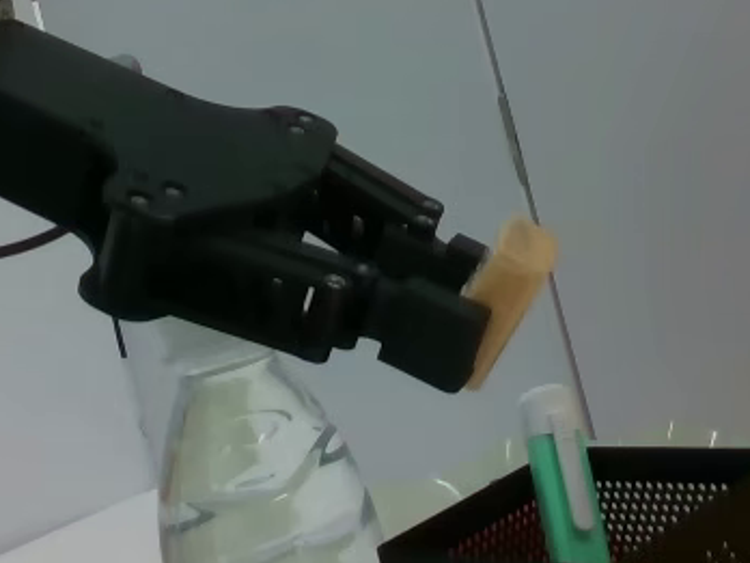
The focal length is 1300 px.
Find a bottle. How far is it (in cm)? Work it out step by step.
Location: (270, 536)
Edges: (162, 477), (358, 477)
Size in the image = 358 - 162 = 196 px
Real size ≈ 5.3 cm
Depth = focal length * real size / size in the image = 1300 * 5.3 / 196 = 35.2 cm
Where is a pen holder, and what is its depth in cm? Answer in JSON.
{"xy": [712, 542], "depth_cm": 28.2}
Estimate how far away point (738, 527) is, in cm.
28.8
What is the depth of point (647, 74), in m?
0.611
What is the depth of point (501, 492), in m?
0.338
